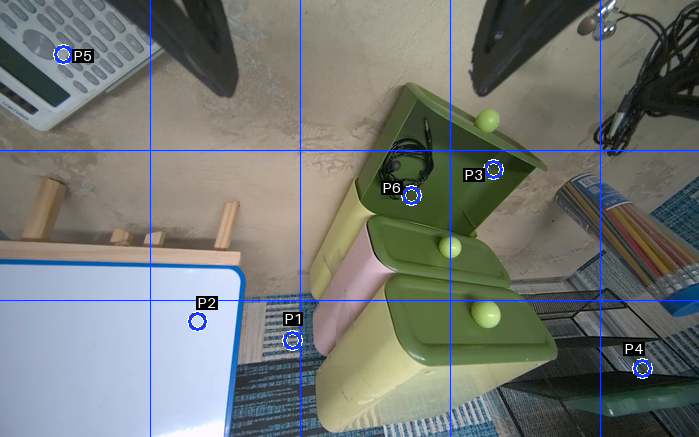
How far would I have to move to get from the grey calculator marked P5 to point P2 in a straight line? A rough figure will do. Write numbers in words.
Twenty-four centimetres
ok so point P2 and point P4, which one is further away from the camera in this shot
Point P4
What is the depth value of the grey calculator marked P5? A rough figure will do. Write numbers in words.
Twenty centimetres
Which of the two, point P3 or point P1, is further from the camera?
Point P1
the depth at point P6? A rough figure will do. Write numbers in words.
Thirty-eight centimetres
